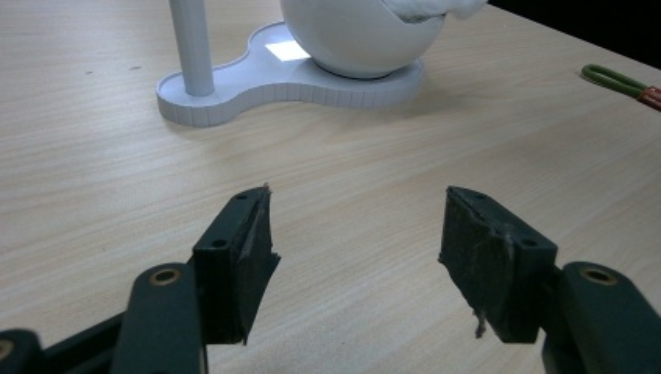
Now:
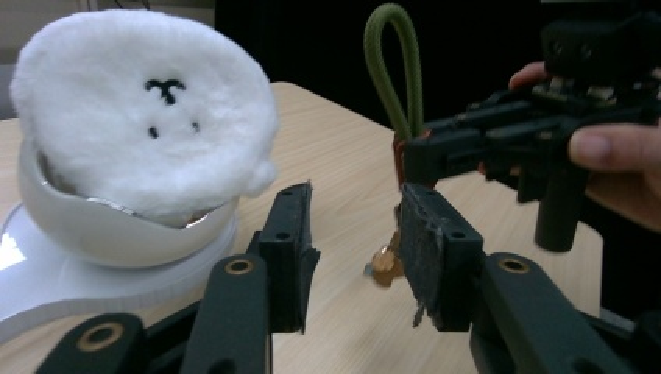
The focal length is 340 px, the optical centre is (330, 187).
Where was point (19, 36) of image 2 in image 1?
out of view
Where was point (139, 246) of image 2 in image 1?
[370, 33]
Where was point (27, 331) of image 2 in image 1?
[274, 101]
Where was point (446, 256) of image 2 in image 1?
on the gripper
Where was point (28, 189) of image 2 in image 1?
out of view
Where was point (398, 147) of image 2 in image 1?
moved
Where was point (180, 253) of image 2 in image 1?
[393, 54]
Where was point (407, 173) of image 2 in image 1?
moved
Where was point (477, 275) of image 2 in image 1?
on the gripper
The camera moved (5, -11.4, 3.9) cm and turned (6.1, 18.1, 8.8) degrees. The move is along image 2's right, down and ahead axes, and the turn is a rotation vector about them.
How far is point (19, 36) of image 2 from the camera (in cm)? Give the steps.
Same point in image 1: out of view, so can't triangulate
Depth by eye ≈ 122.0 cm
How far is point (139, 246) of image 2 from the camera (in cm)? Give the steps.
Same point in image 1: (370, 33)
Lens distortion: small
Without the rotation = (370, 33) rotated by (-6.1, -18.1, -8.8) degrees = (241, 76)
Parallax in y = 76 - 246 = -170 px
Pixels from centre = 76 - 187 = -111 px
Depth = (focal length · move down - pixels from centre · move ahead) / parallax = (340 · (-11.4) - (-111) · 3.9) / (-170) = (-3876 - (-432.9)) / (-170) = -3443.1 / (-170) = 20.3 cm
